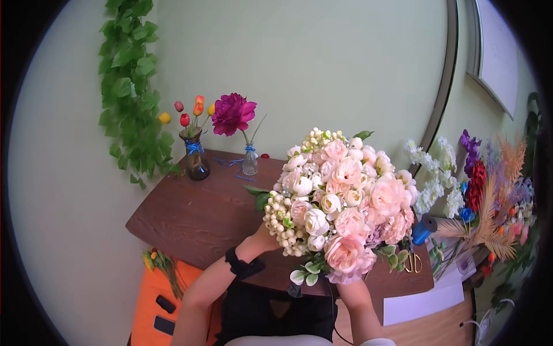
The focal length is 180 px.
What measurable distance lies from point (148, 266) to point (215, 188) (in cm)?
57.6

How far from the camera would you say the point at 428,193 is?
56.6cm

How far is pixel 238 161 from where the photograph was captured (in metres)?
0.821

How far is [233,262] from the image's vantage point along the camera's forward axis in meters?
0.300

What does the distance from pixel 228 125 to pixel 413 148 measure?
2.330ft

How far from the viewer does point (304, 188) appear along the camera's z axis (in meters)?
0.231

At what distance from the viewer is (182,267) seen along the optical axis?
2.264 feet

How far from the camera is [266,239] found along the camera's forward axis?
0.338 m

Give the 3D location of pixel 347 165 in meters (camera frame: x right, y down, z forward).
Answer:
(0.091, -0.011, 0.224)

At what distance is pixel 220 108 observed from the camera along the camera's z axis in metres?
0.516

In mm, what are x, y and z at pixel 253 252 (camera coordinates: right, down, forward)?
(-50, 155, 320)

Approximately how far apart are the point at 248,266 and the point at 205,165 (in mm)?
530

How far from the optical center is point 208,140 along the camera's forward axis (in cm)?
90.5

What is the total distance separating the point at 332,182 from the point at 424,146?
29.90 inches

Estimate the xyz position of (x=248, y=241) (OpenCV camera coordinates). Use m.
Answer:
(-0.062, 0.138, 0.335)

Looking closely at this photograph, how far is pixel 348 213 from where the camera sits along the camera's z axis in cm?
19.4
